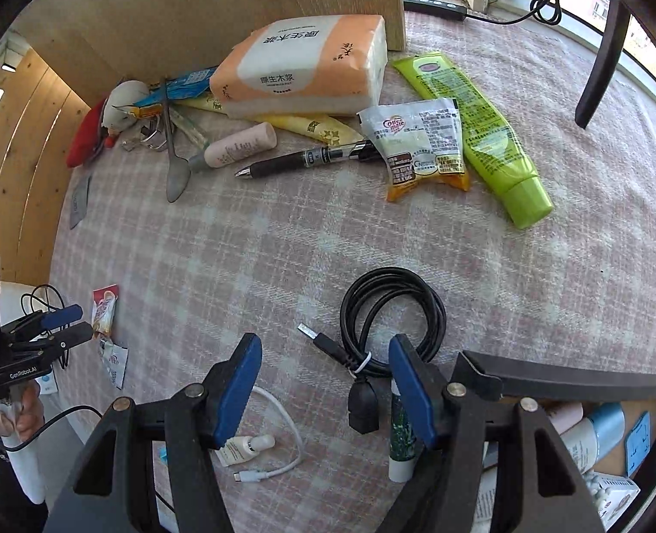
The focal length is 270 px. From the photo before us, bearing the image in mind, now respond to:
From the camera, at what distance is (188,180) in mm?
193

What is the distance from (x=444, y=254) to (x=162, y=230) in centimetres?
21.7

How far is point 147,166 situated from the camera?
21.7 cm

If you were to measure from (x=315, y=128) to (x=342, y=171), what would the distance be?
0.035 metres

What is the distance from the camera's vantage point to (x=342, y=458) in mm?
140

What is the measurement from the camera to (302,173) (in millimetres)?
165

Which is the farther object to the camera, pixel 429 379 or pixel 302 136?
pixel 302 136

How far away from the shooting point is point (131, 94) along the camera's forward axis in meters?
0.198

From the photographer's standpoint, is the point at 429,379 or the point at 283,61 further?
the point at 283,61

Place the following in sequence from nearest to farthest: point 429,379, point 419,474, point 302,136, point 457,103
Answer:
point 429,379
point 419,474
point 457,103
point 302,136

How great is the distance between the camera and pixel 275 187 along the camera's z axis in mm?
170

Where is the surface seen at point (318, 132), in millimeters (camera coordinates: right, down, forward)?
(-6, -86, 155)

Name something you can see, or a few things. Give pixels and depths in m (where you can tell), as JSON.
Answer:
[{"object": "coiled black USB cable", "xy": [388, 318]}, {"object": "small green-labelled tube", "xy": [401, 434], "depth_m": 0.119}, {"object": "black tray", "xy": [560, 376]}, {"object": "white cable", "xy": [299, 447]}, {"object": "tissue pack", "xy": [305, 63], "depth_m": 0.116}]

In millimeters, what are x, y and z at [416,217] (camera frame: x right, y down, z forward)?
(50, -28, 144)

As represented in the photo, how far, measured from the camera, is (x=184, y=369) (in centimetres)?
17.8

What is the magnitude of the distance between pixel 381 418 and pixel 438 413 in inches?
3.38

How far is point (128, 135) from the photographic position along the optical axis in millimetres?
241

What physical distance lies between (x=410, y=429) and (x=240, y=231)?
6.38 inches
